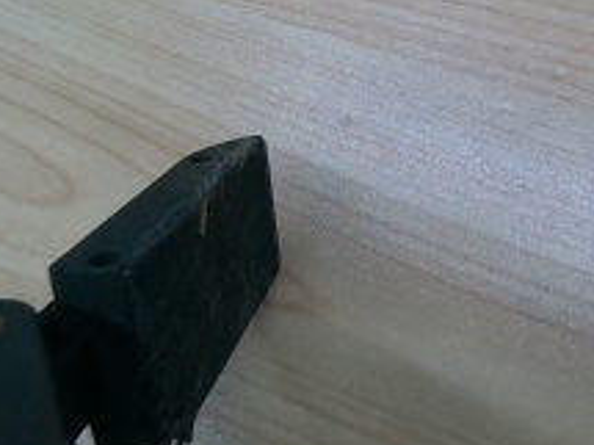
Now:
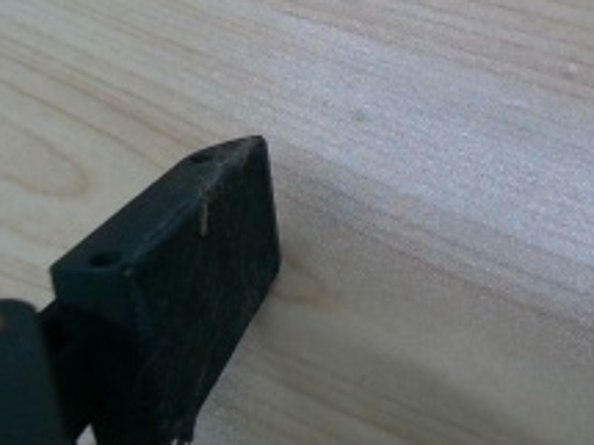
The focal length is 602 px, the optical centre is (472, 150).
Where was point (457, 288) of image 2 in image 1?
[445, 293]
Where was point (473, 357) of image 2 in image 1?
[462, 363]
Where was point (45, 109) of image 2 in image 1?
[30, 117]
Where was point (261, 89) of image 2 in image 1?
[247, 95]
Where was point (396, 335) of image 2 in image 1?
[384, 341]
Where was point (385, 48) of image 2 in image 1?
[372, 52]
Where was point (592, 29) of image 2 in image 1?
[580, 30]
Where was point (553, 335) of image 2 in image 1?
[543, 339]
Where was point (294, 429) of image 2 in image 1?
[282, 437]
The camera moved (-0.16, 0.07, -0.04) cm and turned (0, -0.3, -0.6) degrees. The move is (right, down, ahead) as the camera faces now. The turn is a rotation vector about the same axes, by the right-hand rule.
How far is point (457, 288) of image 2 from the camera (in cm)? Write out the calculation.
In image 1: (445, 293)
Lens distortion: small
With the camera's turn undone = (445, 293) rotated by (0, 0.3, 0.6) degrees = (447, 293)
Disparity in x = 447 - 457 = -10 px
Pixels from centre = 447 - 472 = -25 px
Depth = (focal length × move right - pixels from centre × move ahead) / disparity = (602 × (-0.16) - (-25) × (-0.04)) / (-10) = (-96.32 - 1) / (-10) = -97.32 / (-10) = 9.7 cm
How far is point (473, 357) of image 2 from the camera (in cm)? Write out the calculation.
In image 1: (462, 363)
Lens distortion: small
With the camera's turn undone = (462, 363) rotated by (0, 0.3, 0.6) degrees = (463, 363)
Disparity in x = 463 - 473 = -10 px
Pixels from centre = 463 - 472 = -9 px
Depth = (focal length × move right - pixels from centre × move ahead) / disparity = (602 × (-0.16) - (-9) × (-0.04)) / (-10) = (-96.32 - 0.36) / (-10) = -96.68 / (-10) = 9.7 cm
